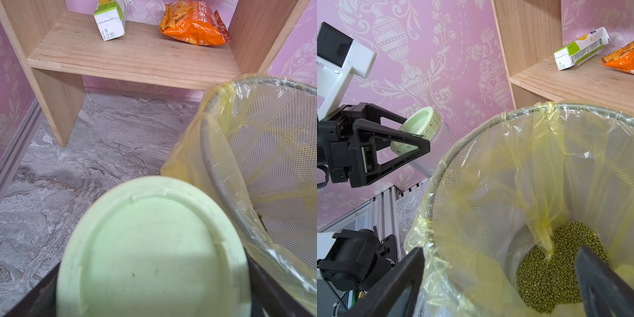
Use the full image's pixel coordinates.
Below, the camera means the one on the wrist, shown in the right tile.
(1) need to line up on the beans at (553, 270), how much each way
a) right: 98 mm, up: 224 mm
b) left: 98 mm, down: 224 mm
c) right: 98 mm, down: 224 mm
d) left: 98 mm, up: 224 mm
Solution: c) right: 98 mm, down: 224 mm
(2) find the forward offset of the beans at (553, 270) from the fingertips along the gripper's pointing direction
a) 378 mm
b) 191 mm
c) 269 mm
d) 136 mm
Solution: d) 136 mm
